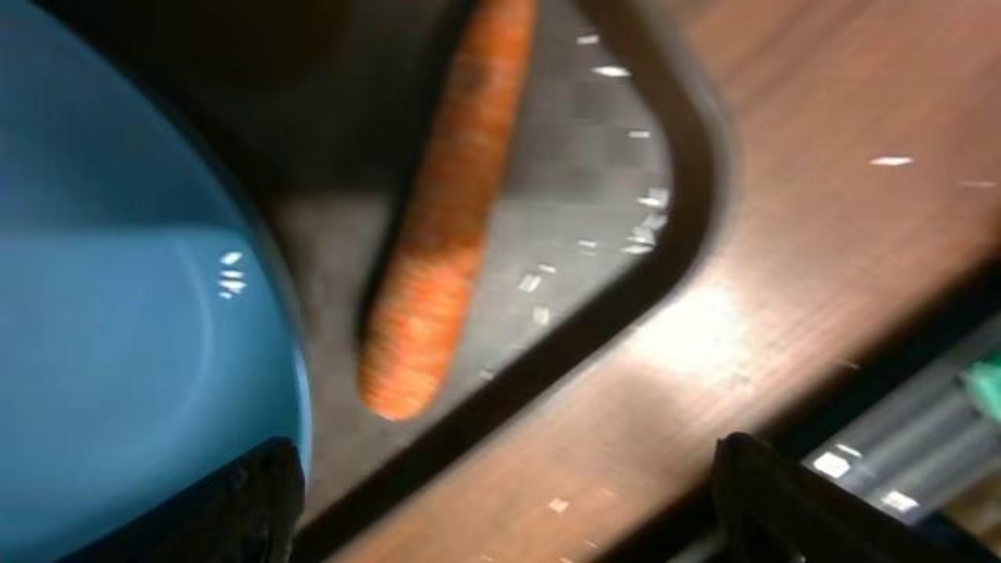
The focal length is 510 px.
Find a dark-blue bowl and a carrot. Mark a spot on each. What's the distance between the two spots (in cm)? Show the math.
Dark-blue bowl: pixel (127, 313), depth ≈ 15.4 cm
Carrot: pixel (438, 249), depth ≈ 14.1 cm
Offset in the image plane ≈ 9.9 cm
Depth offset = 15.4 - 14.1 = 1.3 cm
Distance = sqrt(offset in the image plane^2 + depth offset^2) = sqrt(9.9^2 + 1.3^2) = 10.0 cm
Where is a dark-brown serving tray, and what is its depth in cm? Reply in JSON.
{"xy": [687, 204], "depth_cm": 15.8}
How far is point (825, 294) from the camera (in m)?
0.183
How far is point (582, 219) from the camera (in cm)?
16.1
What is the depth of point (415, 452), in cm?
18.5
